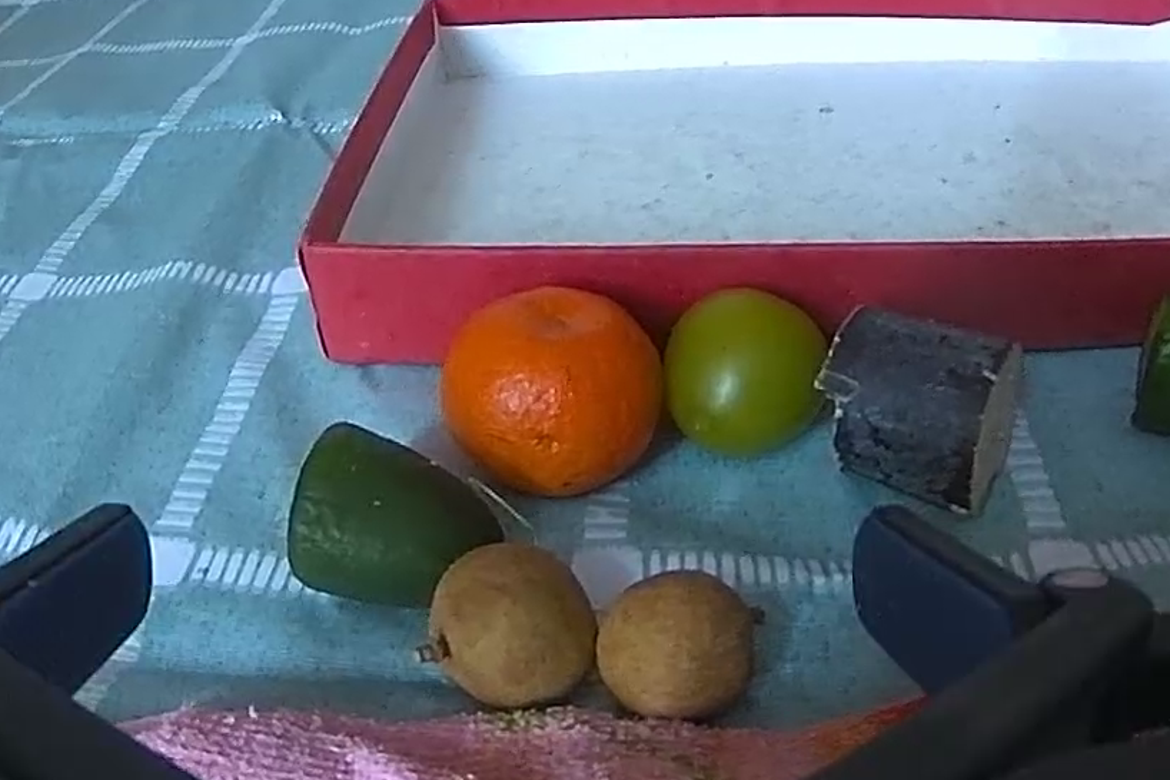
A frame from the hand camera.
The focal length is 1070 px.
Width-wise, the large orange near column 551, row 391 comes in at 1.7 in.
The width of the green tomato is 1.2 in.
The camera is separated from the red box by 12.2 in.
